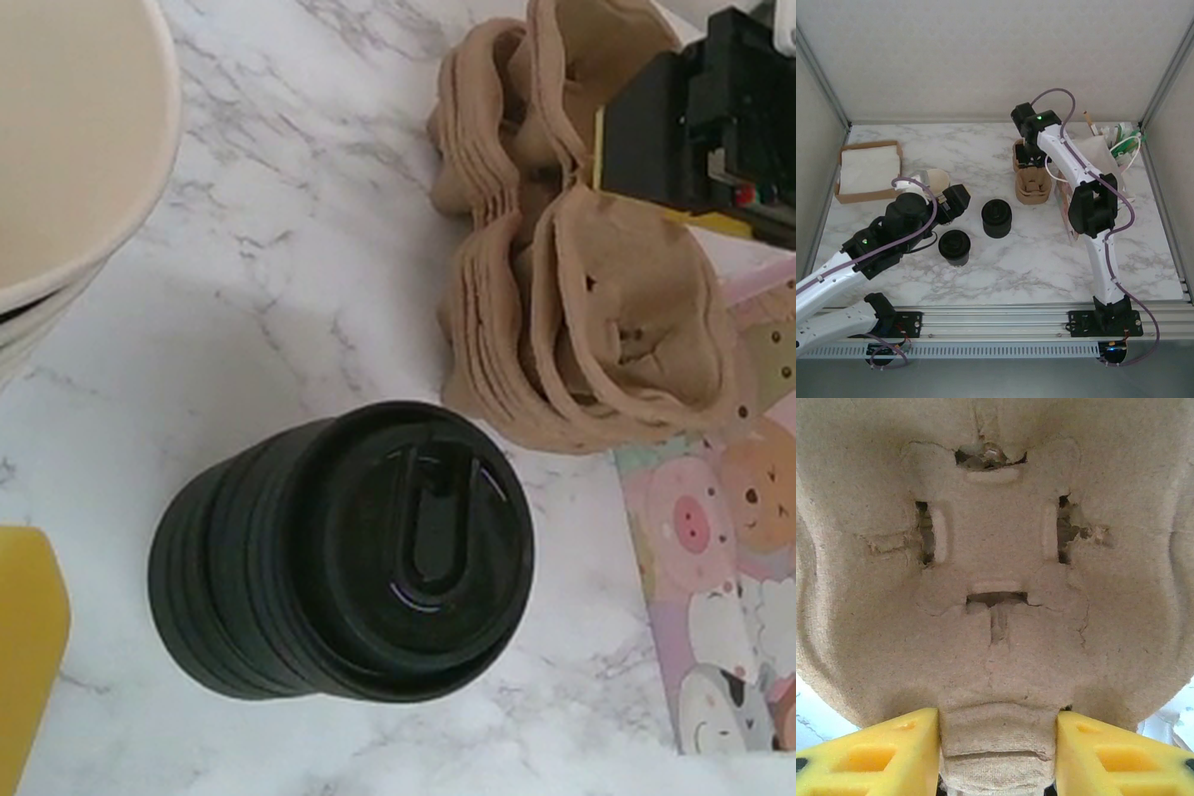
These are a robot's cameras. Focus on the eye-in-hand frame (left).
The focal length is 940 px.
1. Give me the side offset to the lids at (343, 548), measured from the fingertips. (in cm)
5.3 left
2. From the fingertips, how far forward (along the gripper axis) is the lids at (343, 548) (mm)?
120
